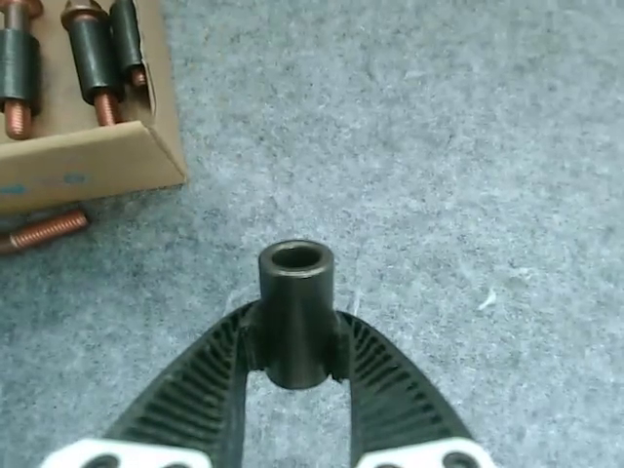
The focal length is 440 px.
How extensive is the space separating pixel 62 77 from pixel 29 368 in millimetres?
132

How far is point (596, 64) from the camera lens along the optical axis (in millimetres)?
219

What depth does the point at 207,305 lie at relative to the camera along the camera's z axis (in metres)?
0.190

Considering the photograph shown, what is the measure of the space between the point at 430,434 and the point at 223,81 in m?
0.184

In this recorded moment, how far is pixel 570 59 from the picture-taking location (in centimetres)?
21.9

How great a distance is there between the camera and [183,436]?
3.12 inches

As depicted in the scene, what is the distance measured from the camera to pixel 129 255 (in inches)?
7.61

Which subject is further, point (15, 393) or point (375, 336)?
point (15, 393)

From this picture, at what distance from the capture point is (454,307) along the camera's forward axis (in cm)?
19.3

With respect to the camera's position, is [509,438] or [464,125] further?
[464,125]

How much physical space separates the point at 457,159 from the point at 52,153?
165mm

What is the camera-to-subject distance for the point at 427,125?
0.210 metres

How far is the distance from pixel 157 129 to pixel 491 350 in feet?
0.529

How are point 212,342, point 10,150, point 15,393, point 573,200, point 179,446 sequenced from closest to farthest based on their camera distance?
point 179,446 → point 212,342 → point 10,150 → point 15,393 → point 573,200

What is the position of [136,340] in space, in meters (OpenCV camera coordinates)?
(-0.079, 0.045, 0.186)

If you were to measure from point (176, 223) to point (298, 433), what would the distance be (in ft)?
0.340

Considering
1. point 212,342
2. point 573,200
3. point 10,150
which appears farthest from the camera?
point 573,200

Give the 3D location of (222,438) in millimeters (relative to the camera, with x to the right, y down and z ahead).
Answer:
(-18, 37, 80)

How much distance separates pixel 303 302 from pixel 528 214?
0.141 metres

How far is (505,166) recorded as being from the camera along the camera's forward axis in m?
0.207

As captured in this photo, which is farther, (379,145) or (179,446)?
(379,145)

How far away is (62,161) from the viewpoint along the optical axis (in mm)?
155

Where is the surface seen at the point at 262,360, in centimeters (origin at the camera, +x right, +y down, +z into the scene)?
(-1.6, 3.3, 11.4)
